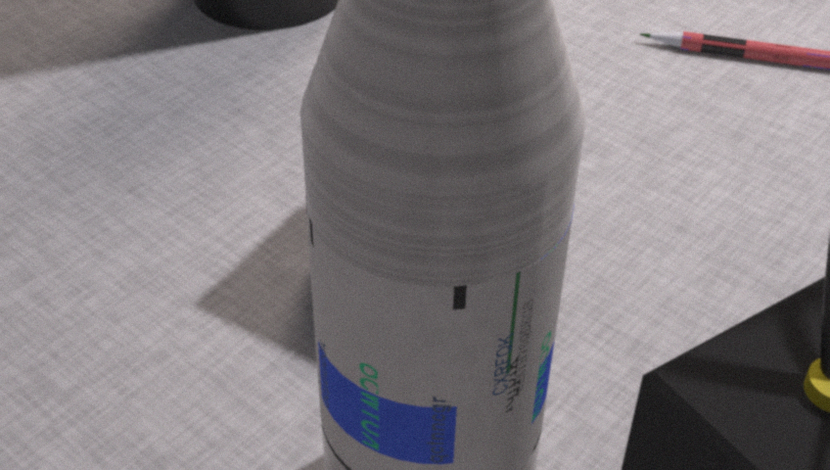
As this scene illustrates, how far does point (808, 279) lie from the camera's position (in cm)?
39.2

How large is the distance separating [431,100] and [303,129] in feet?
0.113

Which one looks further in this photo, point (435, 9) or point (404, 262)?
point (404, 262)

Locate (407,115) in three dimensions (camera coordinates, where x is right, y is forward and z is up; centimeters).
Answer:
(-0.1, 20.2, 2.2)

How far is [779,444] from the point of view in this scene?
0.873 feet

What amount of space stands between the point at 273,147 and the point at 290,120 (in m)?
0.019

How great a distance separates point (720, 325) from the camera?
0.374 metres

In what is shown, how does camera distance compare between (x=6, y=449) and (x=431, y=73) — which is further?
(x=6, y=449)

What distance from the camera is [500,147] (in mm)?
205

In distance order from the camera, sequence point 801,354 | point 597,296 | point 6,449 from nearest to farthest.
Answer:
point 801,354, point 6,449, point 597,296

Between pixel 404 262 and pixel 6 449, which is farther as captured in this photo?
pixel 6 449

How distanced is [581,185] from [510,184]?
0.746 ft

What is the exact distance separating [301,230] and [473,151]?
0.212 meters

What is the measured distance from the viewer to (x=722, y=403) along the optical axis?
0.275 metres

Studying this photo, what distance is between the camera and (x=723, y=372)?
11.15 inches

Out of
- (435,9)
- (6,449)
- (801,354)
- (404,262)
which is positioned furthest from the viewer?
(6,449)

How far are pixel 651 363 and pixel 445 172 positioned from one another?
0.591ft

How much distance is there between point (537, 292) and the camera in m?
0.235

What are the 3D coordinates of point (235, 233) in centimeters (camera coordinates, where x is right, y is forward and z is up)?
(-6.7, 40.6, 0.1)

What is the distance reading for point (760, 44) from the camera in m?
0.496

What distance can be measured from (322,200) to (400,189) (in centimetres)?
2.3

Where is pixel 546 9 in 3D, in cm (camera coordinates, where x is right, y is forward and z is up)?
(2.5, 20.6, 4.3)

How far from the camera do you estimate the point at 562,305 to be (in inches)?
14.97
